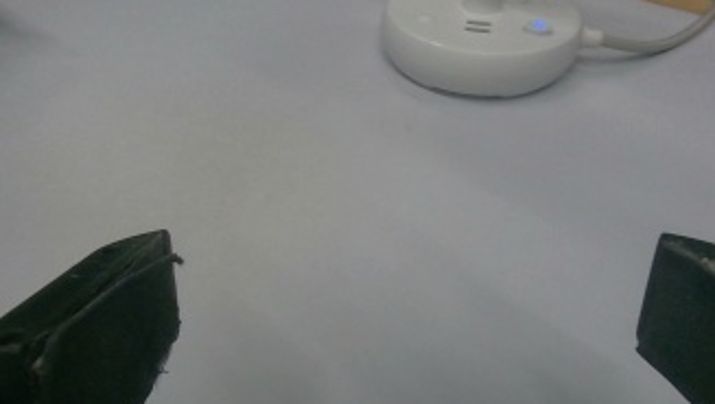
- pixel <635, 51> z-depth (meters): 0.297
- pixel <86, 33> z-depth (meters): 0.328
- pixel <101, 55> z-depth (meters): 0.307
- pixel <462, 370> z-depth (meters): 0.159
- pixel <630, 86> z-depth (meters): 0.282
- pixel <18, 42> z-depth (meters): 0.318
